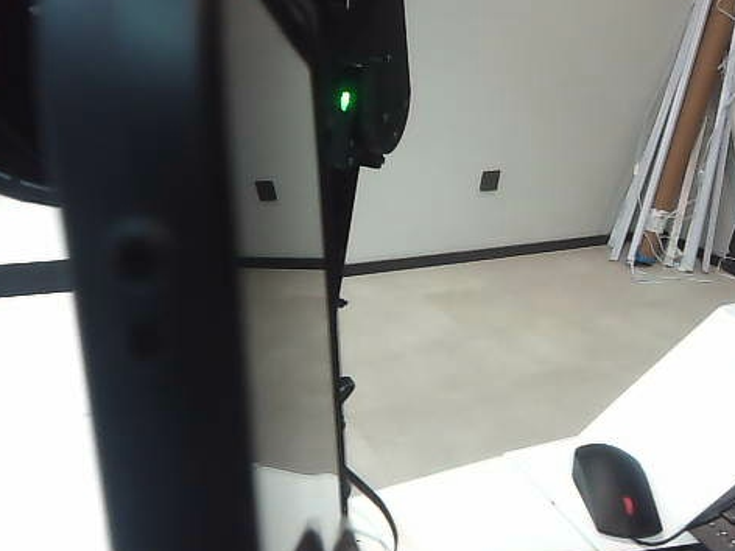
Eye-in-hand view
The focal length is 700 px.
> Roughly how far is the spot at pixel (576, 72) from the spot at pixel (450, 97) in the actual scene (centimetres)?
Roughly 68.2 centimetres.
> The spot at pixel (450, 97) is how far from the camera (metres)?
Roughly 2.960 metres.
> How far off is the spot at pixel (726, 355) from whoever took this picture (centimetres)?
Roughly 75.2 centimetres.
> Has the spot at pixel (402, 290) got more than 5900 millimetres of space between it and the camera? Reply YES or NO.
NO.
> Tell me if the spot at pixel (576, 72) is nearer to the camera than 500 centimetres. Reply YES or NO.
YES.
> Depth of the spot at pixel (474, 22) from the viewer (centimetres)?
Roughly 285.7 centimetres.
